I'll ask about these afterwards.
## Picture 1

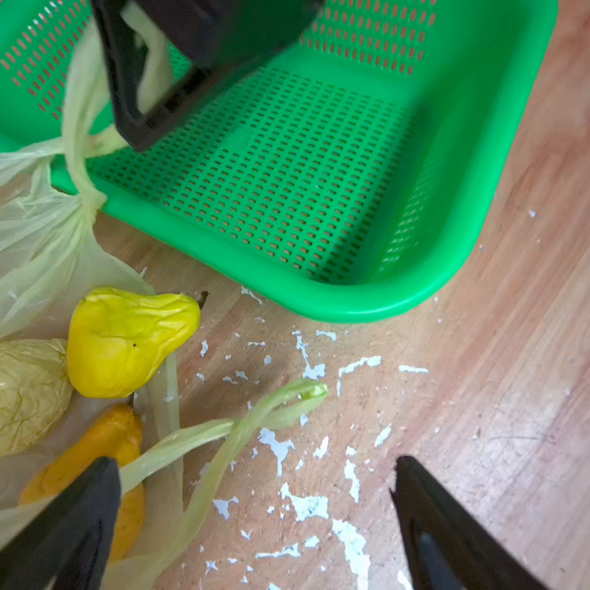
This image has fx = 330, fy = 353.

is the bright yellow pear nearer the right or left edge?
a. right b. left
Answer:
b.
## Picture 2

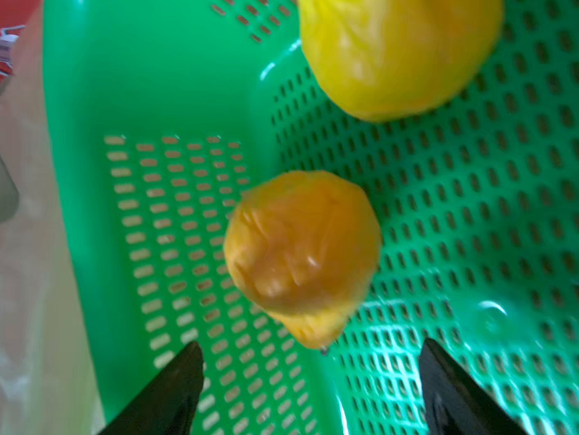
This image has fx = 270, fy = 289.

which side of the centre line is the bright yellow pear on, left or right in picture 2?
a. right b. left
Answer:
a.
